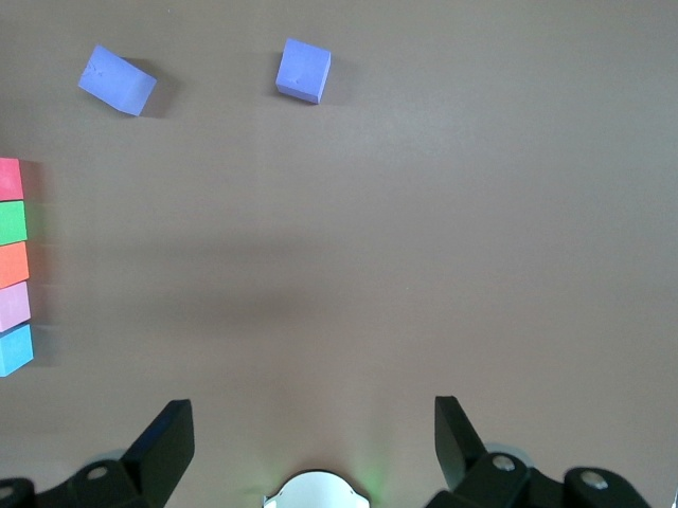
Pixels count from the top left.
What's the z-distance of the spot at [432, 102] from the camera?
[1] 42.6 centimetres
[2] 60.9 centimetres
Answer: [2] 60.9 centimetres
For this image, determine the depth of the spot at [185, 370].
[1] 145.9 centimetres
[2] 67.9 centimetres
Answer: [2] 67.9 centimetres
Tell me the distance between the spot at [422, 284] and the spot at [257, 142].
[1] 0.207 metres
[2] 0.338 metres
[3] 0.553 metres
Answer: [2] 0.338 metres
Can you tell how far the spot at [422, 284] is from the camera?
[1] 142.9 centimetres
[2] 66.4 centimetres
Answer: [2] 66.4 centimetres
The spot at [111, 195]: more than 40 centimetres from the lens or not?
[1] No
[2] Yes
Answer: [2] Yes
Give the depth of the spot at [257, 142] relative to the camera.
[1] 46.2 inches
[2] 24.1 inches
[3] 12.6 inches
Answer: [2] 24.1 inches
